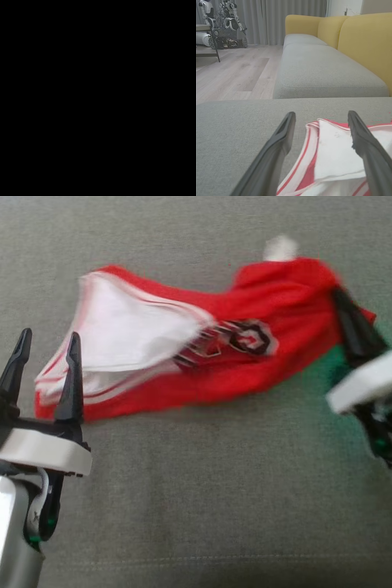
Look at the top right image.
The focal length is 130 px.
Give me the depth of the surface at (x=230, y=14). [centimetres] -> roughly 288.4 cm
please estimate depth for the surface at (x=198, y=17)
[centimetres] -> roughly 328.9 cm
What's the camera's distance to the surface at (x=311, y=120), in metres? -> roughly 0.294 m
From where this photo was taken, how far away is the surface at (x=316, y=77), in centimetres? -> roughly 60.7 cm
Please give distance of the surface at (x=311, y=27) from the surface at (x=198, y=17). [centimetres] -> roughly 254.8 cm
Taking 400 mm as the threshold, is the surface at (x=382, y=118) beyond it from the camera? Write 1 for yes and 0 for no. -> 0
